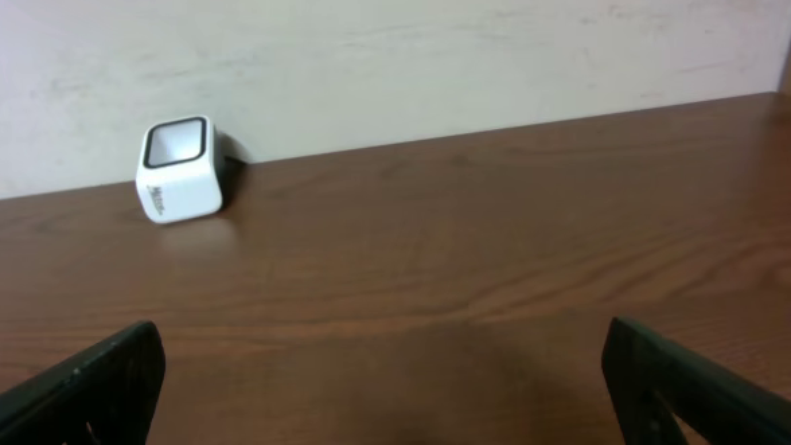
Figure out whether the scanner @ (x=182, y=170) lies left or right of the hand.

Left, as far as I can tell.

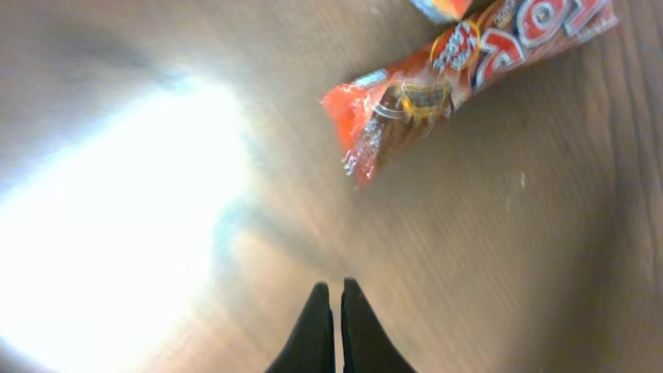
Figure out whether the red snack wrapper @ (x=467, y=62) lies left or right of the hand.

Right, as far as I can tell.

